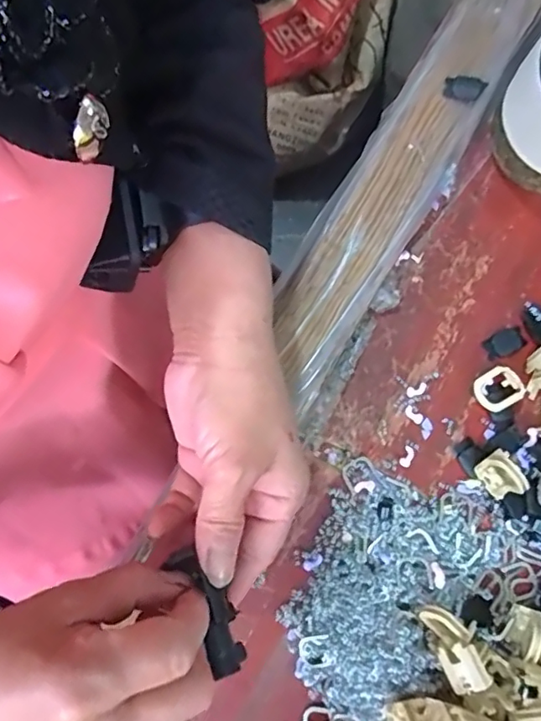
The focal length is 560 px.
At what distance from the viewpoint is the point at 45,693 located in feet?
0.611

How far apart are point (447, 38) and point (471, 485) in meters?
0.267

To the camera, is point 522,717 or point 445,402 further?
point 445,402

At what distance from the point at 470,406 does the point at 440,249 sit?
3.71 inches

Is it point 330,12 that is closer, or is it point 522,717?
point 522,717

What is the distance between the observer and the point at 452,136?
319 millimetres

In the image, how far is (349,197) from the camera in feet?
1.061

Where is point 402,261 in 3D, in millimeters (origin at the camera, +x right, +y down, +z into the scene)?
(77, -59, 329)

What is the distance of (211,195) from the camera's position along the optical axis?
0.780 feet

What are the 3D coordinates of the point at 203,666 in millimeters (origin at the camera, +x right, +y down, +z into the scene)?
(-26, 118, 217)

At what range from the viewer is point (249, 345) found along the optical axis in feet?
0.780

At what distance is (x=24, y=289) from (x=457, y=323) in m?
0.239

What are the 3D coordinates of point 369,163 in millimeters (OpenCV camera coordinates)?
(58, -116, 327)

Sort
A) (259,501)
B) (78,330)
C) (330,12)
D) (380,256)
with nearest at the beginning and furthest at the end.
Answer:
(259,501)
(78,330)
(380,256)
(330,12)

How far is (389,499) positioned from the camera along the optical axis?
0.307 metres

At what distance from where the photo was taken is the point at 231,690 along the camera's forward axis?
11.70 inches

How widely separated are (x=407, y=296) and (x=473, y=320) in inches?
1.61

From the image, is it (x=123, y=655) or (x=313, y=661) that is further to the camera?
(x=313, y=661)

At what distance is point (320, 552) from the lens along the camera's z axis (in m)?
0.304

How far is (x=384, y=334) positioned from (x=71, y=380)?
0.178 metres

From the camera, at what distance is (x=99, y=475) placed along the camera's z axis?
37.4 cm

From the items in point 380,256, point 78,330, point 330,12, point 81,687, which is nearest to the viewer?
point 81,687

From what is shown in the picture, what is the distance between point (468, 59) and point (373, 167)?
84 millimetres
